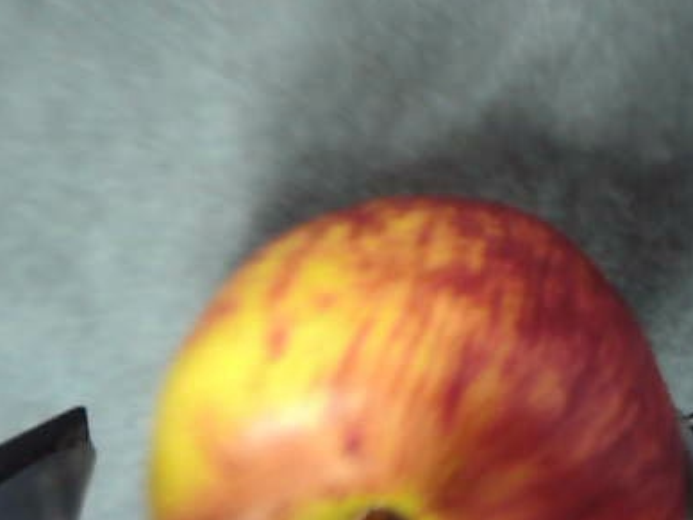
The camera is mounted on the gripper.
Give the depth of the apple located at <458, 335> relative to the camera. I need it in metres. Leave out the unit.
0.095
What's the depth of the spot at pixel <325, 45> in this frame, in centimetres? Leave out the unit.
14.1
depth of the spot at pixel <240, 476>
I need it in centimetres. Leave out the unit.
9.7
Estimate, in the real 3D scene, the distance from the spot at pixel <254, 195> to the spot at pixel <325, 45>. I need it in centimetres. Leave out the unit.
3.0
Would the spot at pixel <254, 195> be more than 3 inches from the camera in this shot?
yes
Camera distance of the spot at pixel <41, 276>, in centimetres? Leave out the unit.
15.9
